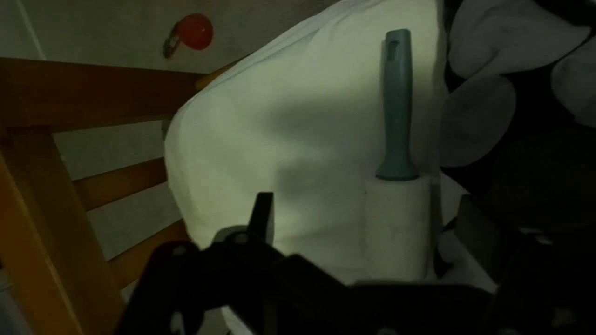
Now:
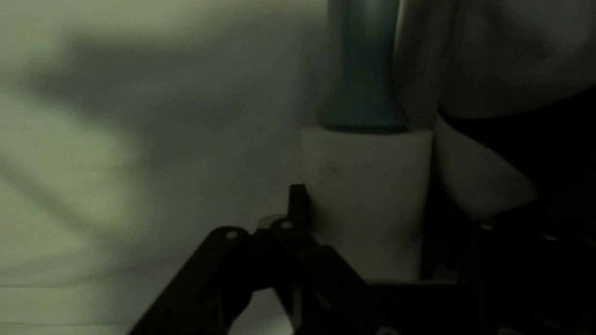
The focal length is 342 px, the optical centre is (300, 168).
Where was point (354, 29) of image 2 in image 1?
[395, 132]
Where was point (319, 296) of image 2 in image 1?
on the gripper
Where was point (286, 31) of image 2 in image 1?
[369, 130]
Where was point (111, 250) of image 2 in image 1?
[290, 230]
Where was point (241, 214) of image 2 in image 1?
[350, 214]
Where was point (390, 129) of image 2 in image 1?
[413, 174]
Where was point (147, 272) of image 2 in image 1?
[305, 242]
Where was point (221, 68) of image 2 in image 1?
[341, 147]
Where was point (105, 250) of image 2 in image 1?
[287, 229]
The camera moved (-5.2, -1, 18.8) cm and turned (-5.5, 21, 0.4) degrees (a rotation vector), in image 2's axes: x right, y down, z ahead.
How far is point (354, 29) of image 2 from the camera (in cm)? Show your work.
Match in image 1: (395, 132)
Lens distortion: small
Corrected for the turn = (395, 132) rotated by (5.5, -21, -0.4) degrees = (267, 100)
Shift in x = 267 - 354 = -87 px
Pixels from centre = 267 - 300 = -33 px
Depth = (focal length * move right - pixels from centre * move ahead) / shift = (342 * (-5.2) - (-33) * 18.8) / (-87) = (-1778.4 - (-620.4)) / (-87) = -1158 / (-87) = 13.3 cm
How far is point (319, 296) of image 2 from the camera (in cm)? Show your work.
Match in image 1: it moves with the camera, so can't triangulate
Estimated depth: about 8.4 cm
